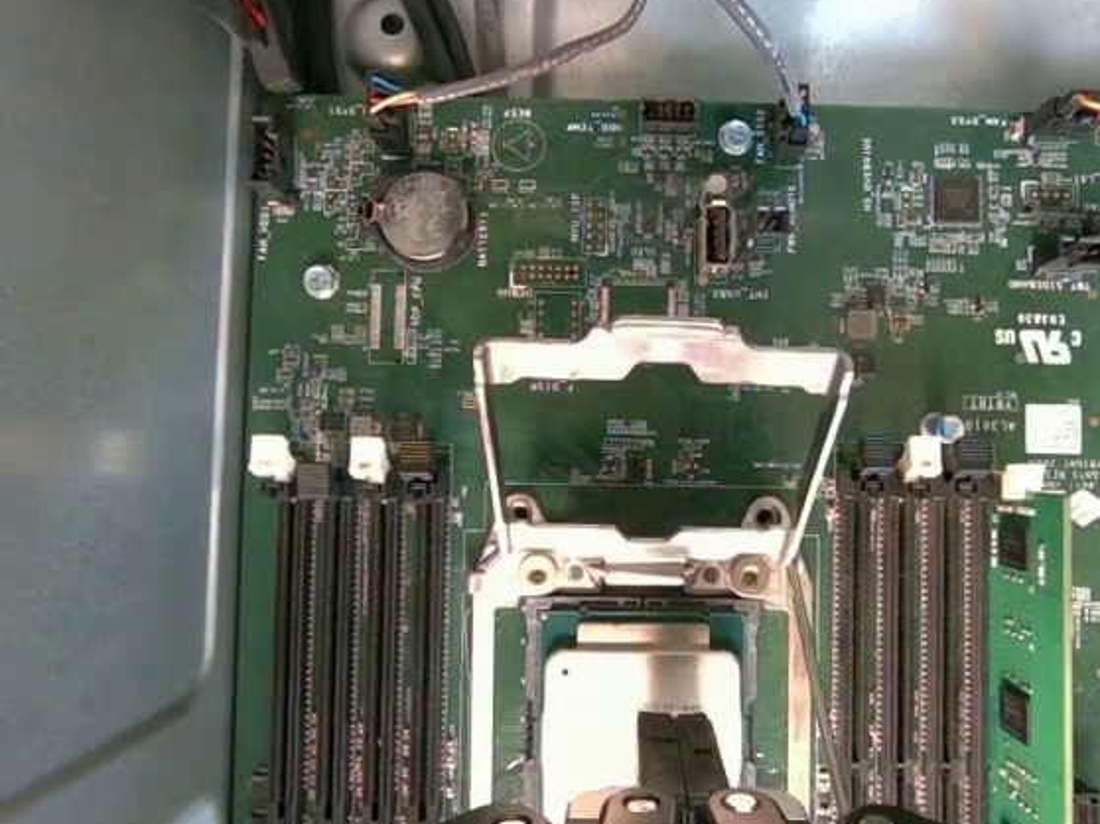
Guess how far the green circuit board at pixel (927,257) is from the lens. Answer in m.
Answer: Maybe 0.180m.
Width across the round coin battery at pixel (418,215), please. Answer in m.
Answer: Around 0.021m across.
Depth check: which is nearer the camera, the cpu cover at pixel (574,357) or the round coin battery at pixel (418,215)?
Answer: The cpu cover.
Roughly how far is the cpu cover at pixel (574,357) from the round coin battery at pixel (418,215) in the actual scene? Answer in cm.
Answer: About 7.2cm, straight-line.
